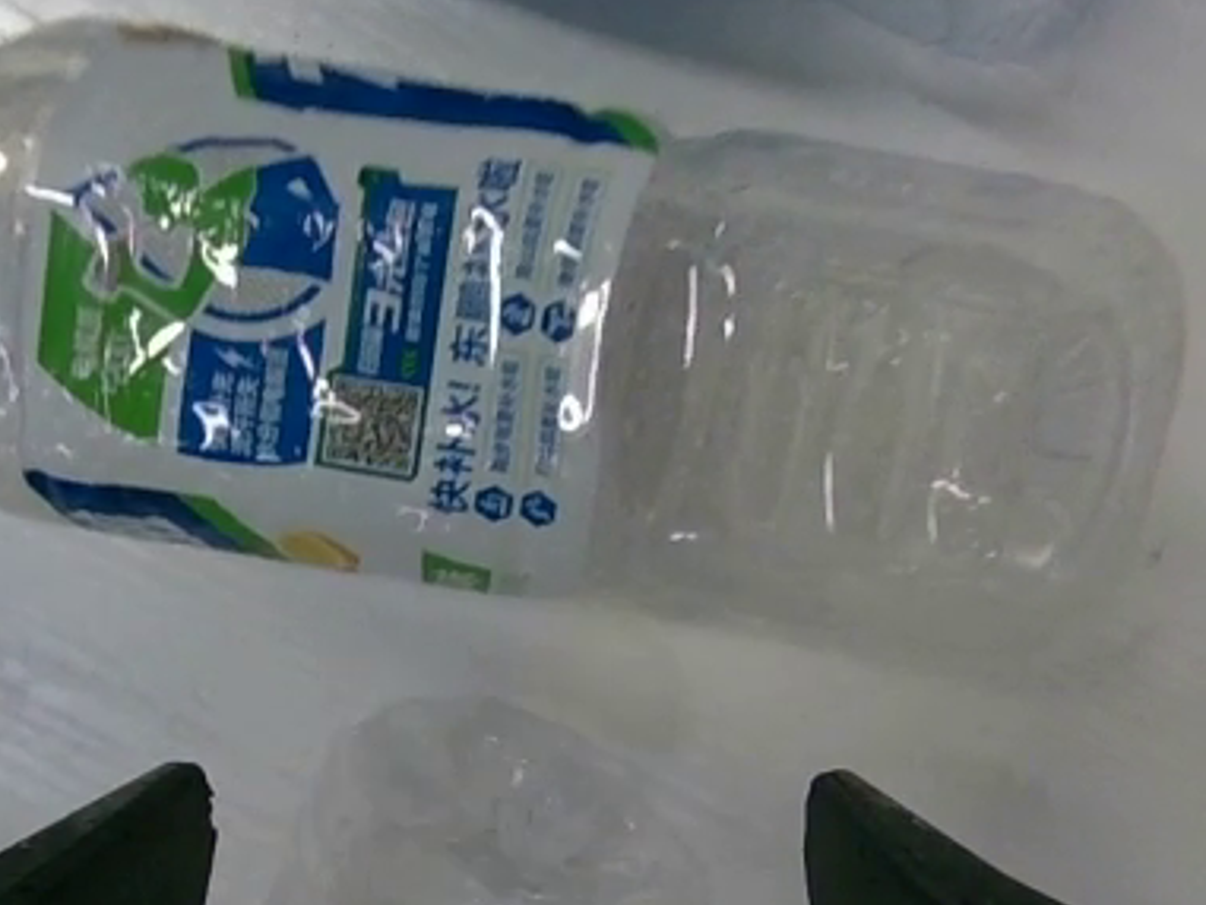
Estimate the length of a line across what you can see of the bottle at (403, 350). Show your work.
Real size ≈ 5.9 cm
Edges: (366, 571), (448, 91)
Size in the image = √((448 − 366)² + (571 − 91)²) = 487 px
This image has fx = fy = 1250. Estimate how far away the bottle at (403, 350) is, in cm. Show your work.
Depth = focal length × real size / size in the image = 1250 × 5.9 / 487 = 15.1 cm
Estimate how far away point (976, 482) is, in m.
0.18
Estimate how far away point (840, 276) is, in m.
0.16
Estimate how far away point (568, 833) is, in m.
0.23
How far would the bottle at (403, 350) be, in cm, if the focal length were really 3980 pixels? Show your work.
Depth = focal length × real size / size in the image = 3980 × 5.9 / 487 = 48.2 cm
